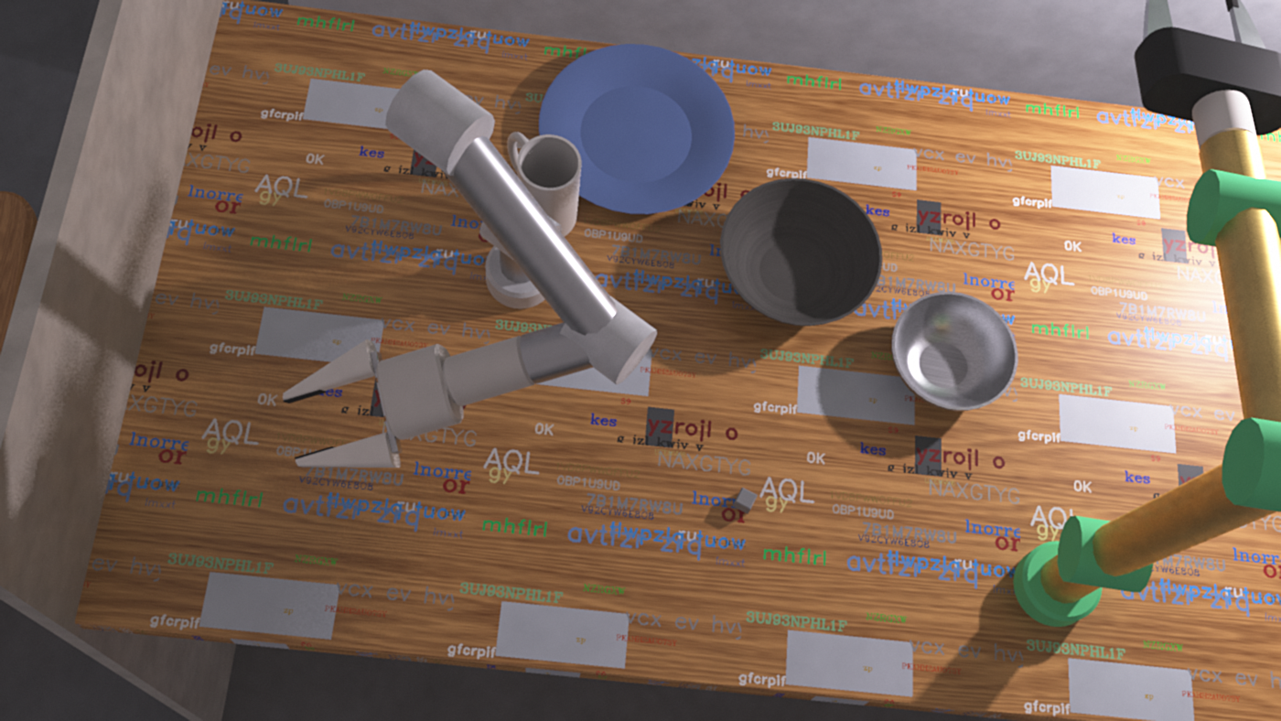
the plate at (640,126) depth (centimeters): 158
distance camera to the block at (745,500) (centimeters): 141
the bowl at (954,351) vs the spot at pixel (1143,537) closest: spot at pixel (1143,537)
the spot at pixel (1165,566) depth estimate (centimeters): 144
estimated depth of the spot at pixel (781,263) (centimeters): 153
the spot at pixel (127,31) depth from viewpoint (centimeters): 130
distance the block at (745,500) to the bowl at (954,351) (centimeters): 30
